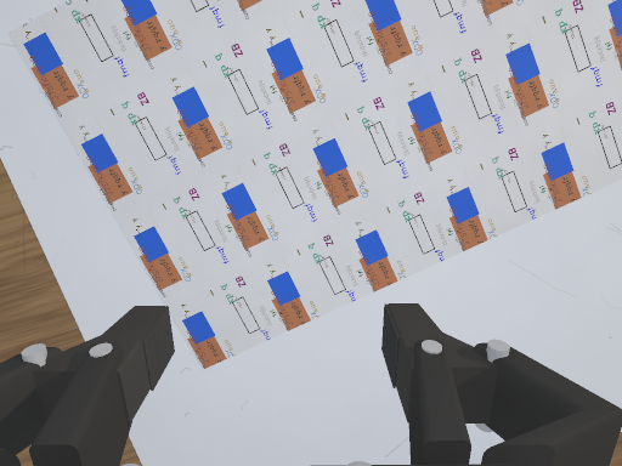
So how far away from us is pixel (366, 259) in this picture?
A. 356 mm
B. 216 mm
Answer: B. 216 mm
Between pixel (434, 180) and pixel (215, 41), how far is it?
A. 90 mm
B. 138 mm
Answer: B. 138 mm
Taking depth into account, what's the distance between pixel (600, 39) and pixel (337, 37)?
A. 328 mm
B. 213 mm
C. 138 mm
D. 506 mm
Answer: C. 138 mm
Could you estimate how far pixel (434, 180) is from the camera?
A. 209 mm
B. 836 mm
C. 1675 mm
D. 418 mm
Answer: A. 209 mm
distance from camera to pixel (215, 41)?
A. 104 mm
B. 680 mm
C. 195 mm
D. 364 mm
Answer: C. 195 mm
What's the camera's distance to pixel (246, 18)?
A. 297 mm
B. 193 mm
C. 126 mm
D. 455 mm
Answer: B. 193 mm
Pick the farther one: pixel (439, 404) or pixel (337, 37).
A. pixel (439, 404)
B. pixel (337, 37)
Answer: B. pixel (337, 37)
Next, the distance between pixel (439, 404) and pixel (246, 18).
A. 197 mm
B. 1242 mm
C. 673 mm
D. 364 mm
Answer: A. 197 mm
